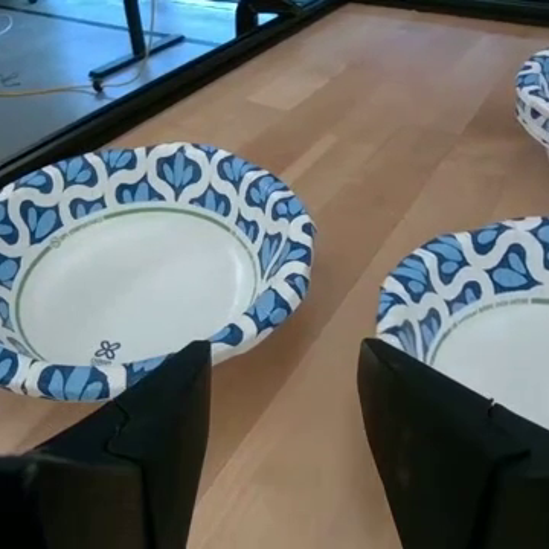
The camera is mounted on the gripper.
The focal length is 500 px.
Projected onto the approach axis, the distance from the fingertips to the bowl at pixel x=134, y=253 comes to 0.173 metres.
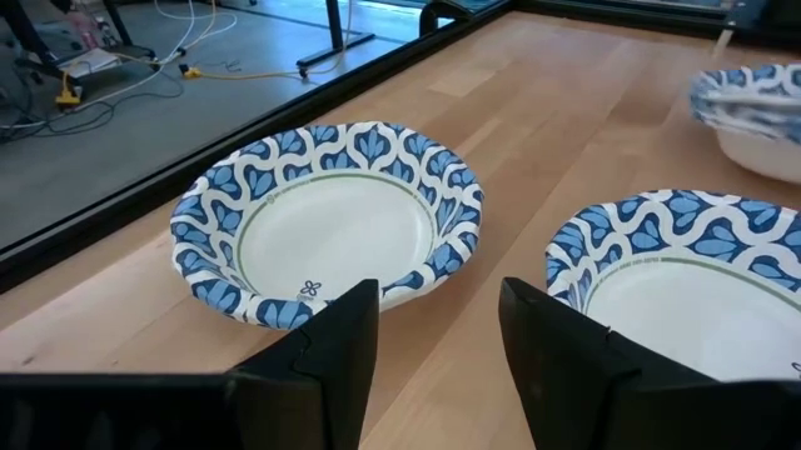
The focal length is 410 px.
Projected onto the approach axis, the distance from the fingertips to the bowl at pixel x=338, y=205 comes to 0.179 metres.
